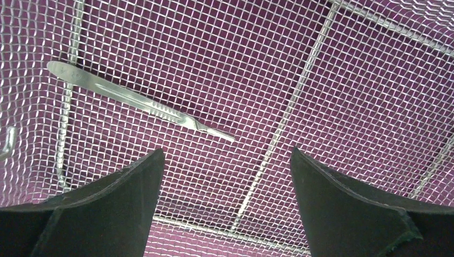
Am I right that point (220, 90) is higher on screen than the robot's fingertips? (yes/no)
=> Yes
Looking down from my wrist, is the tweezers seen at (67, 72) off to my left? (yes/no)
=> Yes
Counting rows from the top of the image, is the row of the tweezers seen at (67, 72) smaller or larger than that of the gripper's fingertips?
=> Smaller
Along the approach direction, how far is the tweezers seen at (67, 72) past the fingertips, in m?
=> 0.047
